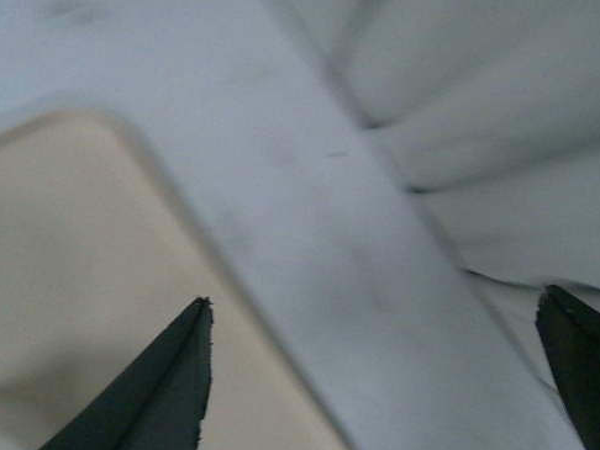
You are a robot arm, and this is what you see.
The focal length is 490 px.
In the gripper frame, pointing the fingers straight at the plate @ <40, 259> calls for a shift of 14.9cm left and 8.6cm down.
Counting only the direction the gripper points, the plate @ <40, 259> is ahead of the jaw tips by 12.4cm.
